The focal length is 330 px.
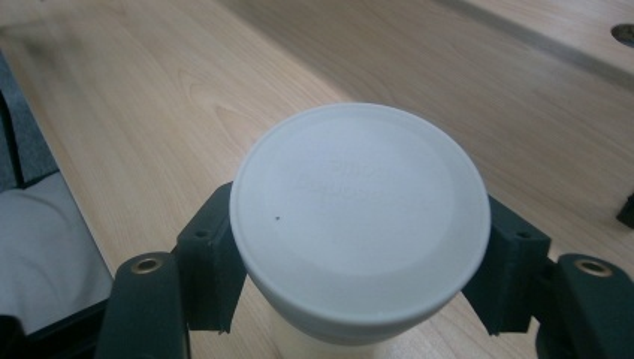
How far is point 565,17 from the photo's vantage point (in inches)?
21.91

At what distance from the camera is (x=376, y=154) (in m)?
0.087

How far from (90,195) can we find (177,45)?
0.285 meters

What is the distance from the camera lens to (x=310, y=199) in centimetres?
8.0

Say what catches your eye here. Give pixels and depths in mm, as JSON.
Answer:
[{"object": "white-lidded cream plastic jar", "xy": [359, 217], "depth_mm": 77}]

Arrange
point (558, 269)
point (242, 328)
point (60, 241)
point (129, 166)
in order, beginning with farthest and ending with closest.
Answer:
point (129, 166)
point (60, 241)
point (242, 328)
point (558, 269)

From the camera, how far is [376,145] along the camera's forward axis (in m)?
0.089

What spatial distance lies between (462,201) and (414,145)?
0.77 inches

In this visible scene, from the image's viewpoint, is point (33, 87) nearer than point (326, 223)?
No

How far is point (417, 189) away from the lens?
0.267 feet

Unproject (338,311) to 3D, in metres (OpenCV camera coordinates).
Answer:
(0.004, 0.026, 0.064)

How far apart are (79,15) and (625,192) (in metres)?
0.842

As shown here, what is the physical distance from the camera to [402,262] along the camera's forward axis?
0.071m

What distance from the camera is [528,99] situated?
433 millimetres

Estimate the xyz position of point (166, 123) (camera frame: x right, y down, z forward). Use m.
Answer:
(-0.192, -0.071, 0.416)

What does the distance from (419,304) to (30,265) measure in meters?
0.384

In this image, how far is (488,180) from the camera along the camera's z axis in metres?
0.356

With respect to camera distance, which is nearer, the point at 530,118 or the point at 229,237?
the point at 229,237
